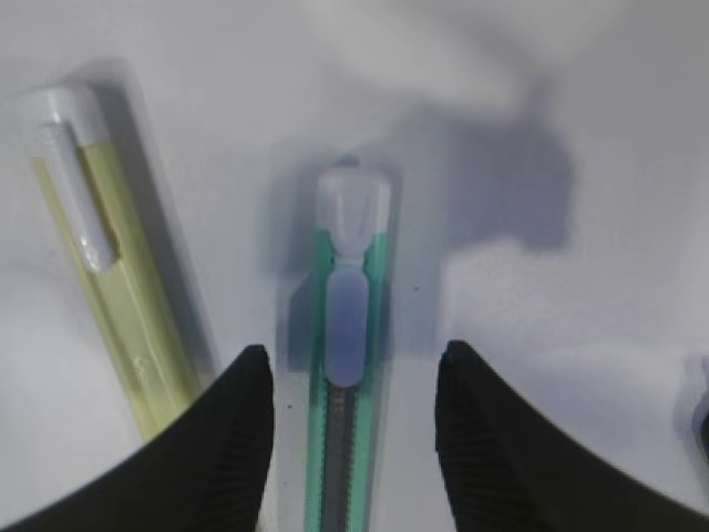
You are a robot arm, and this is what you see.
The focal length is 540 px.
<question>distance from pixel <4, 329> to the knife at <352, 366> in cm? Reply in plain English.</question>
<answer>I'd say 8.3 cm.</answer>
<question>Pixel <632, 504>: more than 3 cm from the lens or not?</question>
<answer>yes</answer>
<question>How far from the camera would you say pixel <400, 45> is in cm? Reply in plain English.</question>
<answer>It's 11.2 cm away.</answer>
<question>How far away does pixel <4, 329> sit from the point where this was shot in cm? Reply in plain English.</question>
<answer>It's roughly 13.0 cm from the lens.</answer>
<question>If I'm looking through this camera, how far away is the knife at <352, 366> in cm? Reply in plain English.</question>
<answer>The camera is 12.0 cm from the knife at <352, 366>.</answer>
<question>Depth-wise, which is further back, pixel <592, 444> or pixel <690, 43>? Reply in plain English.</question>
<answer>Probably pixel <592, 444>.</answer>
<question>How far into the scene is pixel <334, 101>, counting from the camera in cm? Reply in plain English.</question>
<answer>Estimated at 11.5 cm.</answer>
<question>I want to know how far pixel <355, 152> is from the camera. In cm, please. Reply in plain English.</question>
<answer>About 11.8 cm.</answer>
